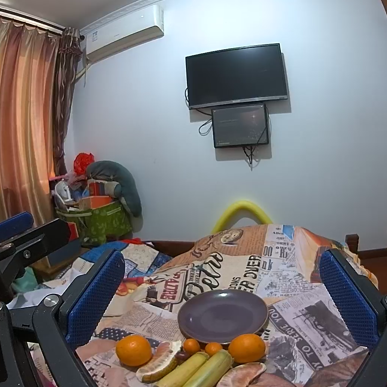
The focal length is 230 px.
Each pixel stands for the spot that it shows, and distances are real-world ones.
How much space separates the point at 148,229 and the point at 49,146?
4.103 feet

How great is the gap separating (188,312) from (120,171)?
156.7 centimetres

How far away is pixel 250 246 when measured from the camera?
789mm

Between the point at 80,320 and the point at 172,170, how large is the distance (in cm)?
180.3

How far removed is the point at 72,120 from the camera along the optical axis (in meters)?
2.16

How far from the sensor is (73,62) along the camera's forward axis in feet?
6.29

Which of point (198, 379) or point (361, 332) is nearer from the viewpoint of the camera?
point (361, 332)

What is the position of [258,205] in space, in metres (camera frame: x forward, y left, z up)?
(1.672, -0.479, -0.089)

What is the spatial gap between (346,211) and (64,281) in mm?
1838

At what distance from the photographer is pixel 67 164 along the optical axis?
6.945ft

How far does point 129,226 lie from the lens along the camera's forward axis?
80.12 inches

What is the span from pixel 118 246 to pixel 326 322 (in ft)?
3.81

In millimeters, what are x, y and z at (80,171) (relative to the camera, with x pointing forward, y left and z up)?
(2059, 1106, 203)

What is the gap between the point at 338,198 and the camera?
145.6 centimetres

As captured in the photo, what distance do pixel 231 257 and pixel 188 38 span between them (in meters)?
1.73

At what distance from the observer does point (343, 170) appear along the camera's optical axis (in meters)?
1.40

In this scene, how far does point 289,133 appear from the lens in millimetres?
1494

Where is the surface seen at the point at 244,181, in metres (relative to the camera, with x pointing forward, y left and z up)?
(1.674, -0.371, 0.089)

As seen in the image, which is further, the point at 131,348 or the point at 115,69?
the point at 115,69

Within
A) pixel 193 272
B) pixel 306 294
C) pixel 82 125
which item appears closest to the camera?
pixel 306 294

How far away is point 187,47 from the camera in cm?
162.2

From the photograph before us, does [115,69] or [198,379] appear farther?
[115,69]

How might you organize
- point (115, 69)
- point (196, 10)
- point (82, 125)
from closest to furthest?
point (196, 10)
point (115, 69)
point (82, 125)
